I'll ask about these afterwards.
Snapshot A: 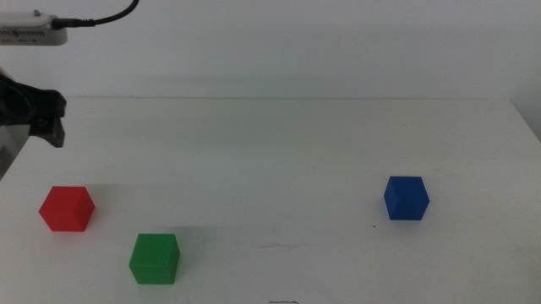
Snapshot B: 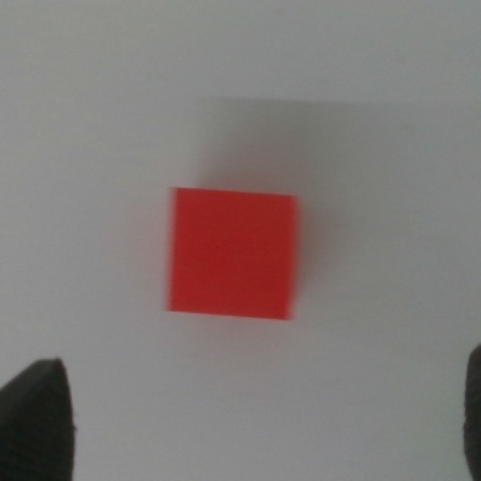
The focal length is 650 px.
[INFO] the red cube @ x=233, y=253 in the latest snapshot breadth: 50mm
